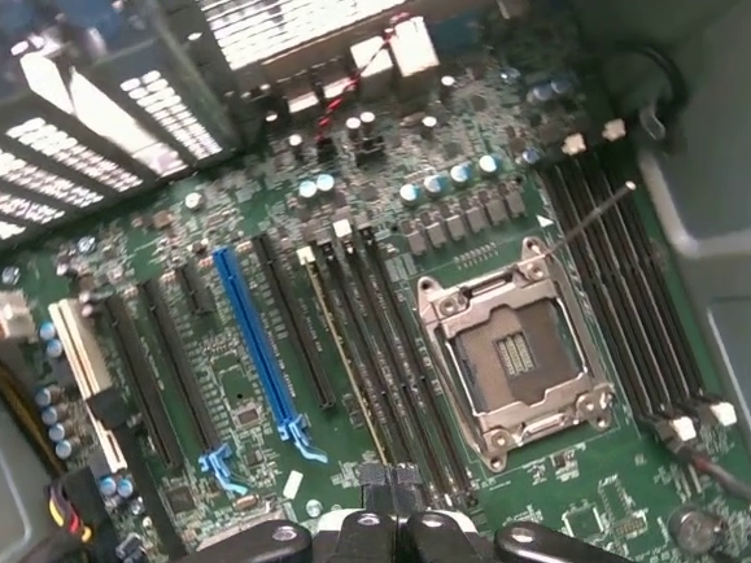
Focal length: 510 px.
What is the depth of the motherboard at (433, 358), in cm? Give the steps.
Actual size ≈ 30.4 cm
Edges: (100, 485), (673, 267)
Size in the image = √((673 − 100)² + (485 − 267)²) = 613 px
Depth = focal length × actual size ÷ size in the image = 510 × 30.4 ÷ 613 = 25.3 cm
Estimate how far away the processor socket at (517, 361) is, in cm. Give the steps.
Actual size ≈ 8.3 cm
Edges: (485, 276), (546, 434)
Size in the image = √((546 − 485)² + (434 − 276)²) = 169 px
Depth = focal length × actual size ÷ size in the image = 510 × 8.3 ÷ 169 = 25.0 cm
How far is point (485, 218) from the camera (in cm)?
25.3
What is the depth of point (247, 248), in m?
0.255
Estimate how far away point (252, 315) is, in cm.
24.5
